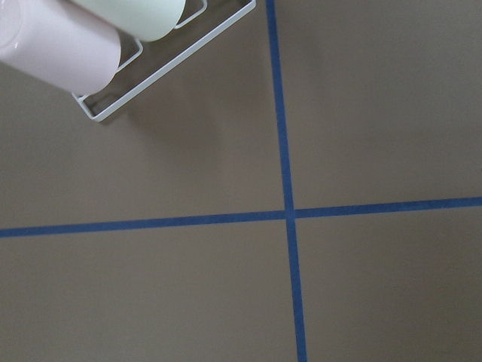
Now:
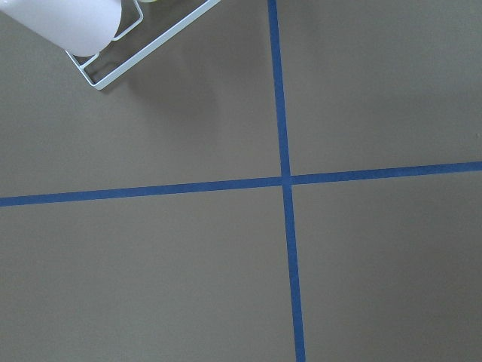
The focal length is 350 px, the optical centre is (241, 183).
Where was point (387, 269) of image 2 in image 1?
[392, 305]
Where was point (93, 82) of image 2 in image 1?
[93, 114]
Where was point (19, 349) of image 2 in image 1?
out of view
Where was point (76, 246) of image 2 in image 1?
[76, 281]
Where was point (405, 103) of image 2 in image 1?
[409, 136]
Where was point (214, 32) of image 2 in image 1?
[215, 63]
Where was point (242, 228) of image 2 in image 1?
[245, 263]
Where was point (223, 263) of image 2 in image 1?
[225, 299]
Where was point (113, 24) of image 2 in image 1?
[114, 64]
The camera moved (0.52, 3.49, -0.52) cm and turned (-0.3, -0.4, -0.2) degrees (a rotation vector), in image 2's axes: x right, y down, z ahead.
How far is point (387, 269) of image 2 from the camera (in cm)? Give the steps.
In image 1: (392, 305)
Lens distortion: small
Corrected for the turn = (392, 305) rotated by (0.3, 0.4, 0.2) degrees = (394, 304)
Parallax in y = 304 − 269 = 35 px
Pixels from centre = 304 − 183 = 121 px
Depth = (focal length × move down − pixels from centre × move ahead) ÷ parallax = (350 × 3.49 − 121 × (-0.52)) ÷ 35 = (1221.5 − (-62.92)) ÷ 35 = 1284.42 ÷ 35 = 36.7 cm
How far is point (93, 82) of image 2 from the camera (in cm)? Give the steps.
In image 1: (93, 114)
Lens distortion: small
Corrected for the turn = (93, 114) rotated by (0.3, 0.4, 0.2) degrees = (96, 112)
Parallax in y = 112 − 82 = 30 px
Pixels from centre = 112 − 183 = -71 px
Depth = (focal length × move down − pixels from centre × move ahead) ÷ parallax = (350 × 3.49 − (-71) × (-0.52)) ÷ 30 = (1221.5 − 36.92) ÷ 30 = 1184.58 ÷ 30 = 39.5 cm
